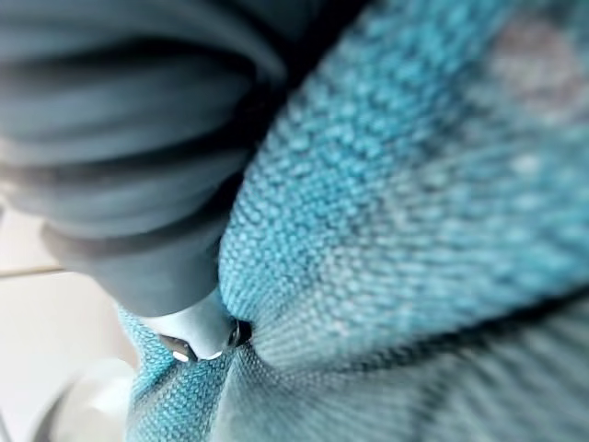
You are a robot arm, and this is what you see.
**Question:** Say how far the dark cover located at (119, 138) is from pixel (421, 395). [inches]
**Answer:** 2 inches

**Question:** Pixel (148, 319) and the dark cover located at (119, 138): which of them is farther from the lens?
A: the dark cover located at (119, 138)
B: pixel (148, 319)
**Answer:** B

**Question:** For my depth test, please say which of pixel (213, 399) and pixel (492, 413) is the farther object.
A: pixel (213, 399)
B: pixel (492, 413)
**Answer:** A

